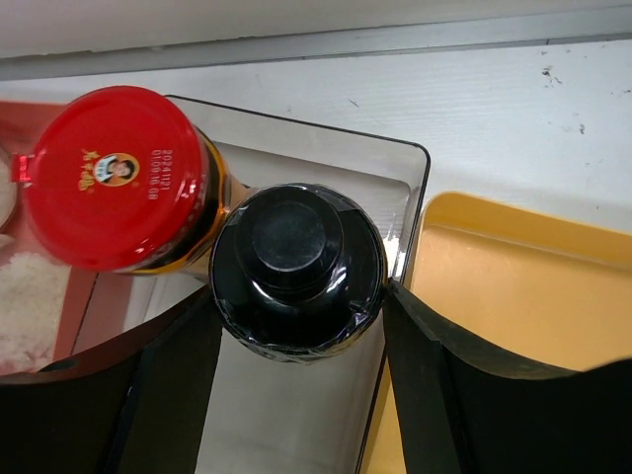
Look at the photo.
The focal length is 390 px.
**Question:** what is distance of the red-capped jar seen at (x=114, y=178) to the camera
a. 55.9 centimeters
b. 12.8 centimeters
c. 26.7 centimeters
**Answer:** b

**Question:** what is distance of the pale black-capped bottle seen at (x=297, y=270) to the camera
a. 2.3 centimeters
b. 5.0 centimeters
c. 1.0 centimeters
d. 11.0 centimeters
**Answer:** d

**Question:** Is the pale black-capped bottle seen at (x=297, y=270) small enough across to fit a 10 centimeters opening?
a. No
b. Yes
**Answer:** b

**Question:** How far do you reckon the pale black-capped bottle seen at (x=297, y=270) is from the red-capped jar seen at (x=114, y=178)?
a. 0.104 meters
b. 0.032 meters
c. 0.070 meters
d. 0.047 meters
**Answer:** c

